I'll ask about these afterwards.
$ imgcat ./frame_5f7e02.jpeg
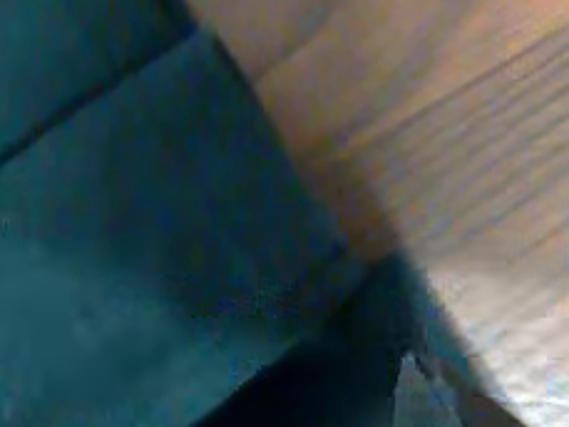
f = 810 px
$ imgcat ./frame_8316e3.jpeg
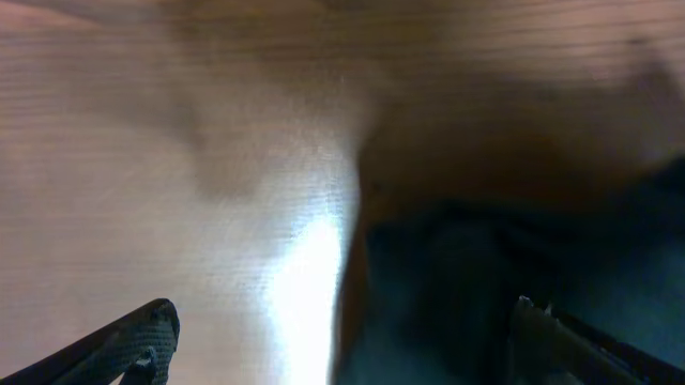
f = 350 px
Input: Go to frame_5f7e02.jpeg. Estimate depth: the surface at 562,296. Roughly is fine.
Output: 155 millimetres
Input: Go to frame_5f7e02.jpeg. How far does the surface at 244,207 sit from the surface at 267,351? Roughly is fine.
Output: 27 millimetres
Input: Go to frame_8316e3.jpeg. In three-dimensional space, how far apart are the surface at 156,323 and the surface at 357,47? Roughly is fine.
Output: 110 millimetres
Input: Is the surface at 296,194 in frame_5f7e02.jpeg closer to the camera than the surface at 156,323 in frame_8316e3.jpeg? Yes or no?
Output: no
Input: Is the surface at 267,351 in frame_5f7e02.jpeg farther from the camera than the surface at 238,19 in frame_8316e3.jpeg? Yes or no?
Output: yes
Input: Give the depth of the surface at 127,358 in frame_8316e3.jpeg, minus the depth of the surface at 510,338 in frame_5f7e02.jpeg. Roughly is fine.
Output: -83 millimetres
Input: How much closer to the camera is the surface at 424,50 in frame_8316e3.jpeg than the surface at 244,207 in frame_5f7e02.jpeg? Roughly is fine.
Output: 21 millimetres
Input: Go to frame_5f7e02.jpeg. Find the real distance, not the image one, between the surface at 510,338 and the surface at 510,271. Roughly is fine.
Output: 12 millimetres
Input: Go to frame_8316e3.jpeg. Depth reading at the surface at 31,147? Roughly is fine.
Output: 133 millimetres
